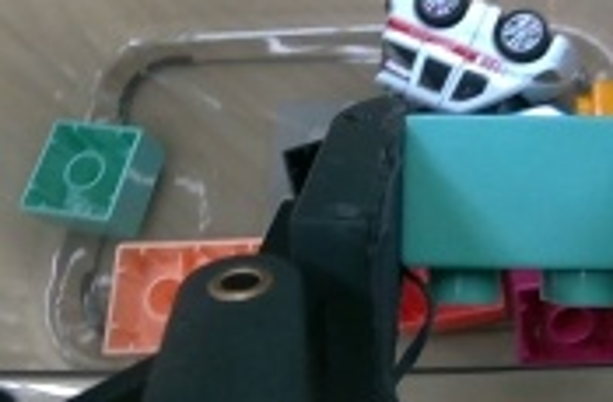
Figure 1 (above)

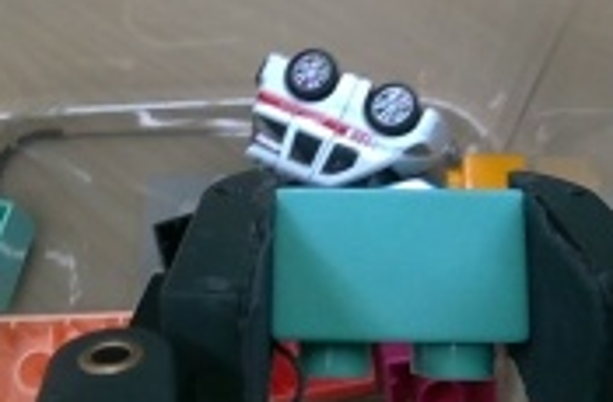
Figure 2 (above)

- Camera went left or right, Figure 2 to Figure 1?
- left
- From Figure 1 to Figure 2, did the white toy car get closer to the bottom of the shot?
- yes
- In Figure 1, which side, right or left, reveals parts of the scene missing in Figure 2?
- left
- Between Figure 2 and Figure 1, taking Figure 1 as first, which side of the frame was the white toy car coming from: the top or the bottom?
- the top
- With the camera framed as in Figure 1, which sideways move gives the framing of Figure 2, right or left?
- right
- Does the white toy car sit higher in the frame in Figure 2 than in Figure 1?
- no
